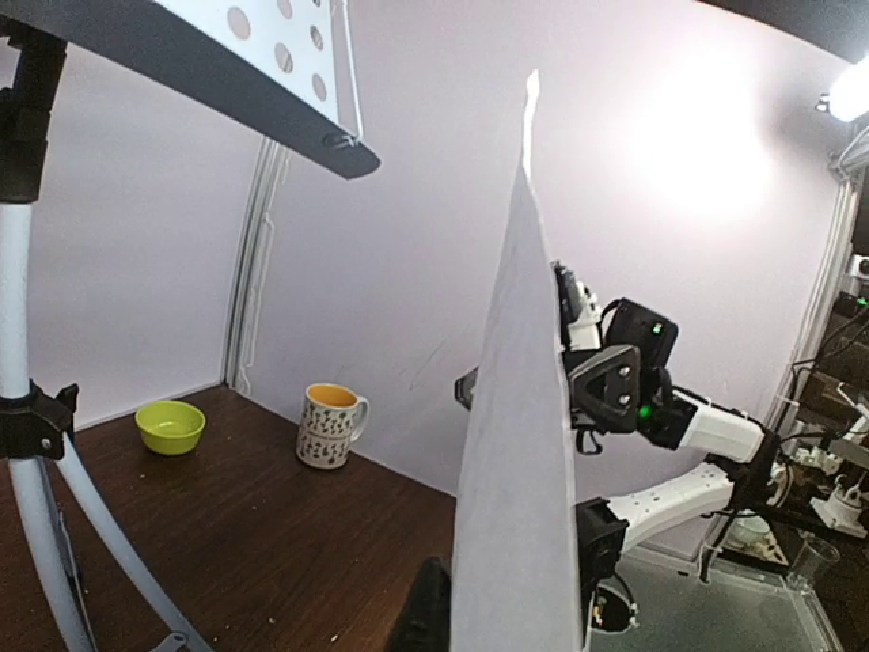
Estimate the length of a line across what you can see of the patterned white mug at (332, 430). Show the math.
Physical size ≈ 14.0 cm
Edges: (325, 469), (340, 386)
Size in the image = √((340 - 325)² + (469 - 386)²) = 84 px
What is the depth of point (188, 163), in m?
0.66
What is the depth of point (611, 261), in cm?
66.5
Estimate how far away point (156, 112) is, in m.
0.56
